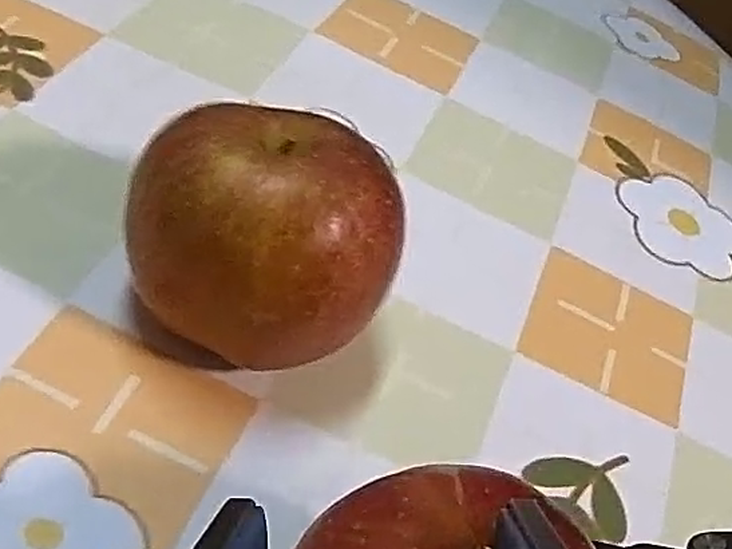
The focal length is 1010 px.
- the paler red-yellow apple - width: 6.4 cm.
- depth reading for the paler red-yellow apple: 21.2 cm.
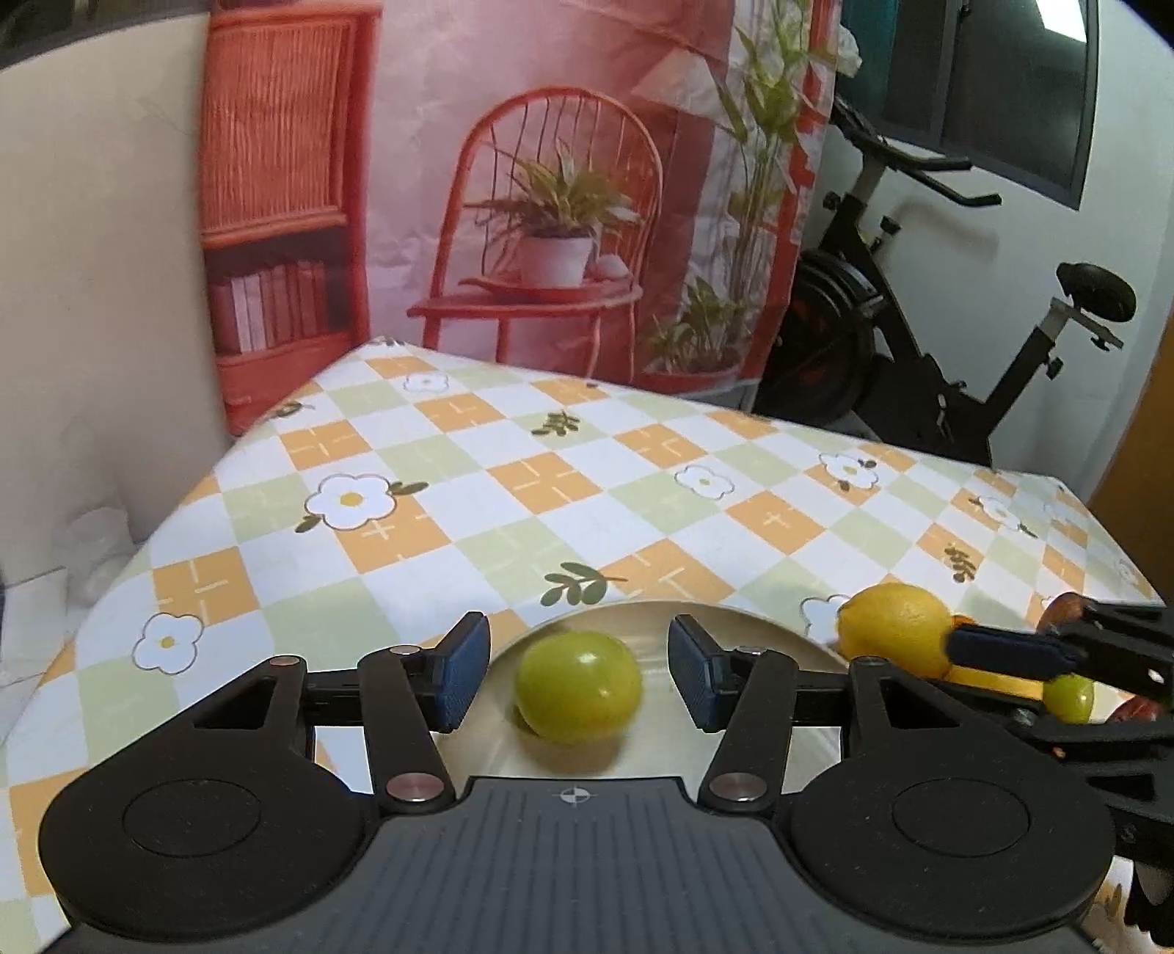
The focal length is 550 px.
- the green fruit - width: 4.9 cm.
- depth reading for the green fruit: 18.7 cm.
